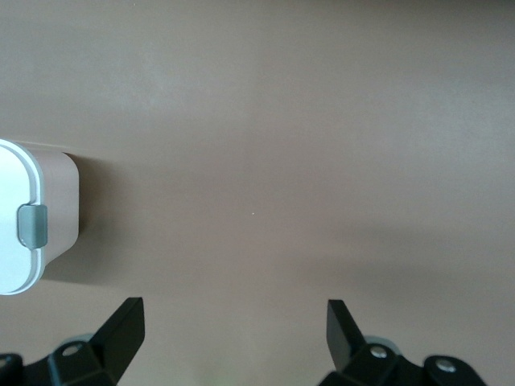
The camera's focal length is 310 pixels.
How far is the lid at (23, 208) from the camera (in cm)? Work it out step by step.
True size ≈ 21.3 cm
Opposite edges: (23, 148), (23, 290)
Size in pixels = 290 − 148 = 142 px
Depth = focal length × true size / size in pixels = 310 × 21.3 / 142 = 46.5 cm
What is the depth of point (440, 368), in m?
0.096
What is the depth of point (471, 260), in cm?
58.7
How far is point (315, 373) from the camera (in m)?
0.643
